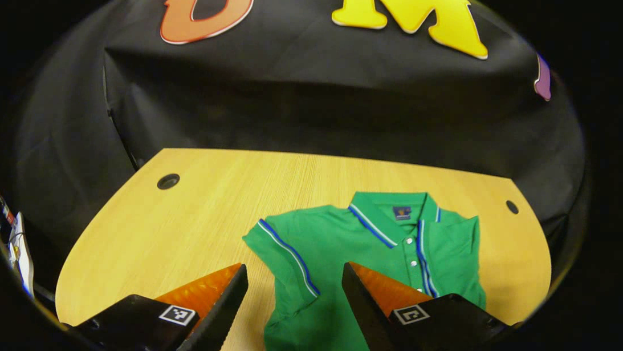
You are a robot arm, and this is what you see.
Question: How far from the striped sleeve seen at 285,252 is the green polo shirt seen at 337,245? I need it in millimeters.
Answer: approximately 64mm

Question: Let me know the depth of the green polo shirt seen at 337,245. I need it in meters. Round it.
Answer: approximately 0.21m

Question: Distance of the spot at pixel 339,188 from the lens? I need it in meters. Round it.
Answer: approximately 0.29m

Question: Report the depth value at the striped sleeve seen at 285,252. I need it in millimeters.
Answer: approximately 194mm

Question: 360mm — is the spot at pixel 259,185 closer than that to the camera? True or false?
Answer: true

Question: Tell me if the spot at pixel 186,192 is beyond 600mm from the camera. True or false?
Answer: false

